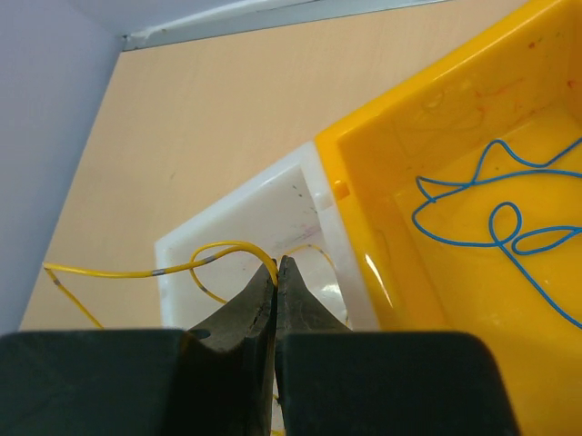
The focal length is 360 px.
the spot at (x=221, y=227) observed depth ... 199 mm.
depth to the spot at (x=209, y=74) ... 371 mm.
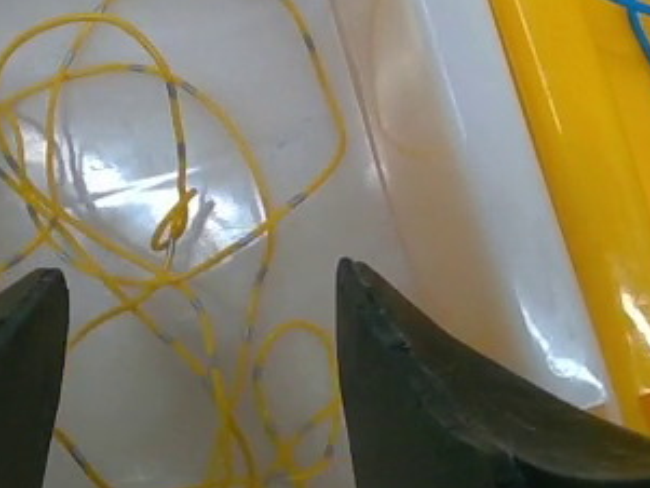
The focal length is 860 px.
the spot at (x=562, y=206) observed depth ... 116 mm.
depth to the spot at (x=512, y=342) ... 120 mm.
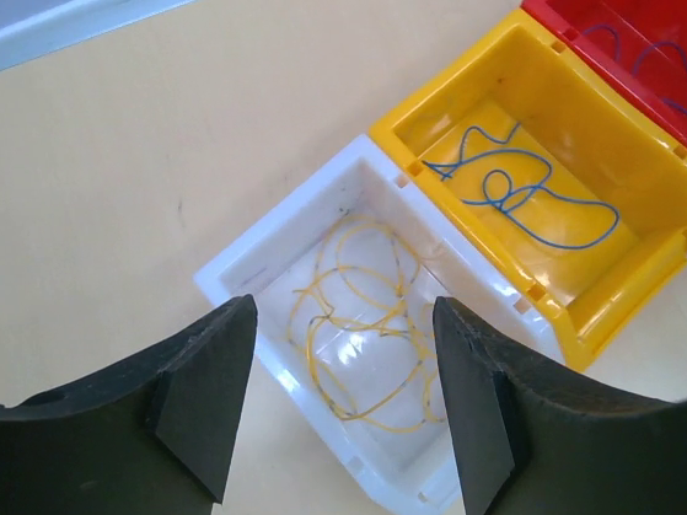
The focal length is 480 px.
the spot at (x=530, y=139) observed depth ... 332 mm.
depth to the spot at (x=524, y=370) ... 85 mm.
